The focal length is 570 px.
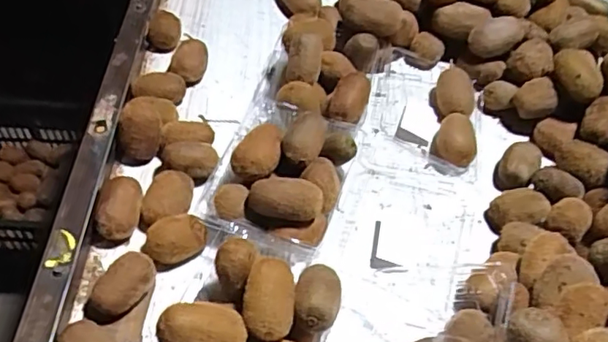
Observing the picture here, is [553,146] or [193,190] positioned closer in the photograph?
[193,190]

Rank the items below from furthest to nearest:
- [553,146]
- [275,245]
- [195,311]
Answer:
1. [553,146]
2. [275,245]
3. [195,311]

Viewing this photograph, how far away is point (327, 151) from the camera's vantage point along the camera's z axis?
570mm

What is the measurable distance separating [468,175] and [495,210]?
60 millimetres

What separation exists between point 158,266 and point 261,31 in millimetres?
372

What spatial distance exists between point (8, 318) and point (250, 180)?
99.8 cm

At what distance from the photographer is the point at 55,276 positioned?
1.567 feet

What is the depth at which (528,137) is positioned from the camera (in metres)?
0.701

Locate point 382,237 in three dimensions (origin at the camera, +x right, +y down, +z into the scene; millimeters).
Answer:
(78, 66, 563)

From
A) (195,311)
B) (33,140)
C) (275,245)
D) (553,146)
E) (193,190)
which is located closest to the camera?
(195,311)

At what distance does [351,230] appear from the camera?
1.879 feet

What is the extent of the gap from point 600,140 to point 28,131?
1226 mm

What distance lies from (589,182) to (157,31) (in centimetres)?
53.6

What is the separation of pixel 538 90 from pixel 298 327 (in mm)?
442

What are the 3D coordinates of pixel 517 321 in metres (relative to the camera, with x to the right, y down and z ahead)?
(0.134, 0.095, 0.358)

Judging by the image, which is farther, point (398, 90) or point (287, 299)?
point (398, 90)

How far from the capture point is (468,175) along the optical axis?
25.37 inches

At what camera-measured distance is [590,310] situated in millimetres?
385

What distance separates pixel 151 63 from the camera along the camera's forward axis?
27.52 inches

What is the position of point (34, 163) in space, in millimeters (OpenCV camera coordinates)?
(-627, -18, 1326)

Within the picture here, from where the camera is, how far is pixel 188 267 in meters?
0.527

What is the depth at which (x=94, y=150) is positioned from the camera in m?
0.568
